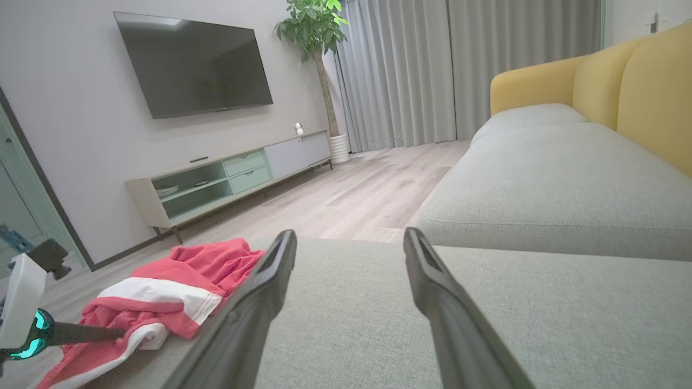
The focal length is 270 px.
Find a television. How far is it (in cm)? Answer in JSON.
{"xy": [195, 60], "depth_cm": 215.6}
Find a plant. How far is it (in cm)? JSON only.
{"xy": [311, 28], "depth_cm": 304.1}
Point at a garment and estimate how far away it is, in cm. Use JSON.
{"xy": [164, 300], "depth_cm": 34.3}
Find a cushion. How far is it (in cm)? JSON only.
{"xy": [553, 188], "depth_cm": 55.8}
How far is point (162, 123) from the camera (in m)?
2.048
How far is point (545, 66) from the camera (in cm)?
215.7
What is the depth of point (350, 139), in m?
4.288
